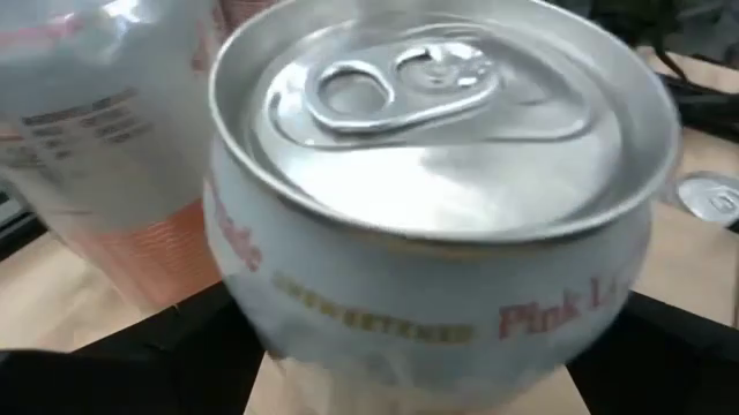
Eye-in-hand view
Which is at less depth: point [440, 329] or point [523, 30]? Point [440, 329]
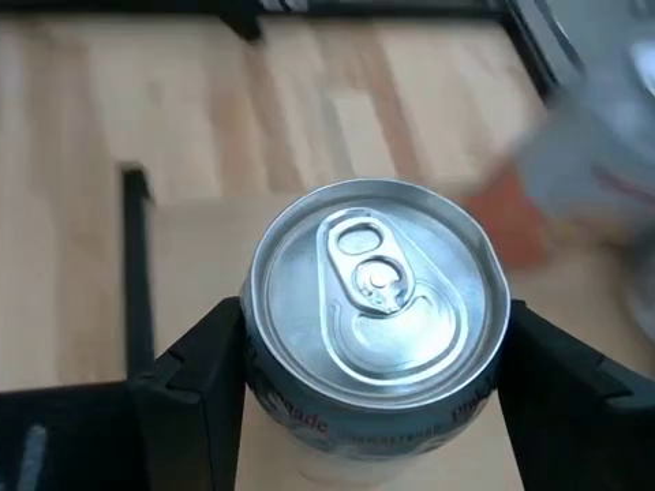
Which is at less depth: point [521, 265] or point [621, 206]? Point [621, 206]
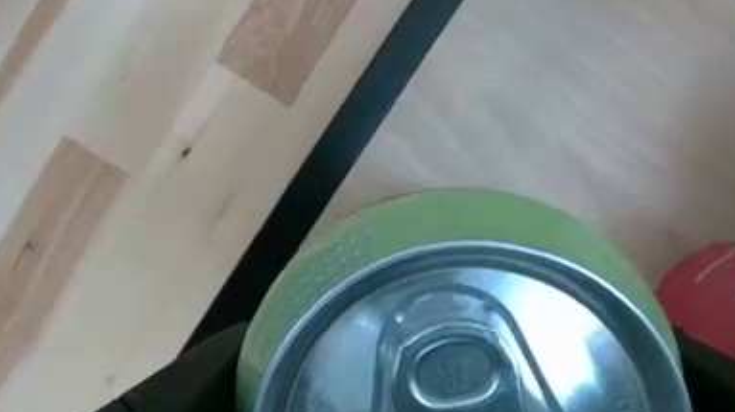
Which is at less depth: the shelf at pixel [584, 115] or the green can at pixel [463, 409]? The green can
